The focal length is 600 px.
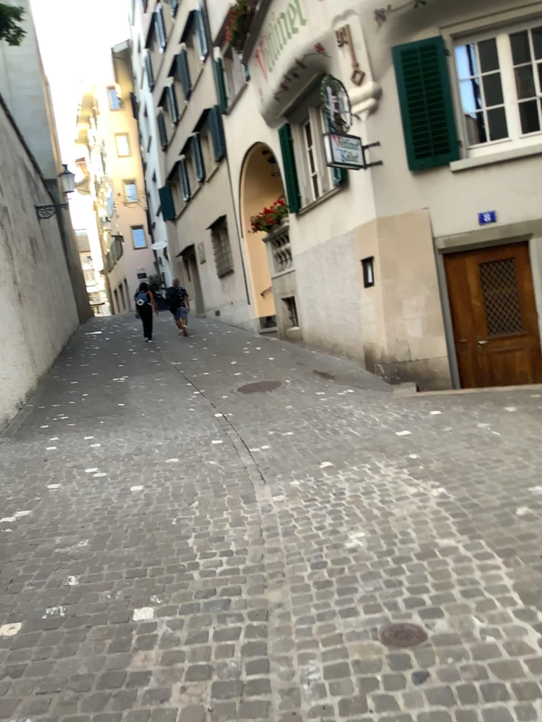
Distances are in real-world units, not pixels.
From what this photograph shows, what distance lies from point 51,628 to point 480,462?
2998 mm

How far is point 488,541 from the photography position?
9.61 feet

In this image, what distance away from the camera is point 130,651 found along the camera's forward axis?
2.38 m

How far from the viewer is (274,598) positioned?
269 centimetres

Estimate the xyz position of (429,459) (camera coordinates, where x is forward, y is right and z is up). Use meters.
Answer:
(4.48, 1.19, -0.80)

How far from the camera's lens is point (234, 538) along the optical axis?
3.45m

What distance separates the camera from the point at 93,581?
120 inches

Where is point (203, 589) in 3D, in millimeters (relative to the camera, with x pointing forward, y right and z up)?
(2846, -316, -1124)

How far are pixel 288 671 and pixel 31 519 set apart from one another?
2.59 meters

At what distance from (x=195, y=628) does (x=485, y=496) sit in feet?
6.37

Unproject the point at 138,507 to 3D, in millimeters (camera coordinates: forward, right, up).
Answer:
(4184, -917, -1080)

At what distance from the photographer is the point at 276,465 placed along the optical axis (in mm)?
4809

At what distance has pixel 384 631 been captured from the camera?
227 centimetres

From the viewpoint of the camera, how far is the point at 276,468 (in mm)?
4738

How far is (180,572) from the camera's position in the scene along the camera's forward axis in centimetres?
306

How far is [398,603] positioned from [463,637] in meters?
0.35
